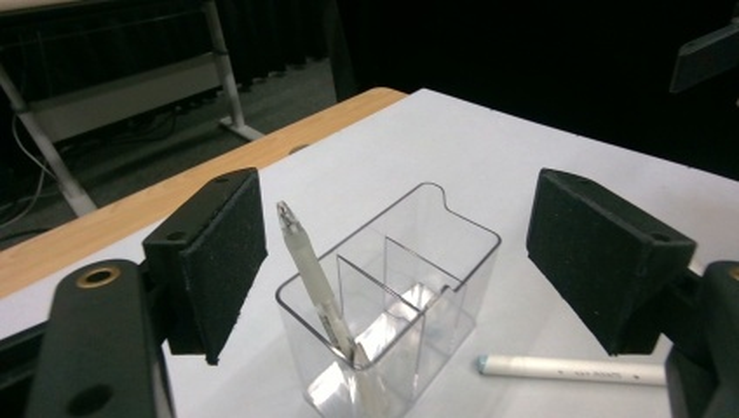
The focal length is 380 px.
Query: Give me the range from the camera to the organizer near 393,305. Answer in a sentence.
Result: The distance between the lens and the organizer near 393,305 is 0.201 m.
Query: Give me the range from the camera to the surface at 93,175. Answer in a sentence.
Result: The distance between the lens and the surface at 93,175 is 1.674 m.
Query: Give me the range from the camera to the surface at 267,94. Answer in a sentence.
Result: The distance between the lens and the surface at 267,94 is 2.321 m.
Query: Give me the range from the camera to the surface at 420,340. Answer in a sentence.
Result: The distance between the lens and the surface at 420,340 is 0.188 m.
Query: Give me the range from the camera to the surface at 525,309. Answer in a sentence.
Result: The distance between the lens and the surface at 525,309 is 0.294 m.
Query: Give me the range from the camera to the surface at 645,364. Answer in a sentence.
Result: The distance between the lens and the surface at 645,364 is 0.247 m.
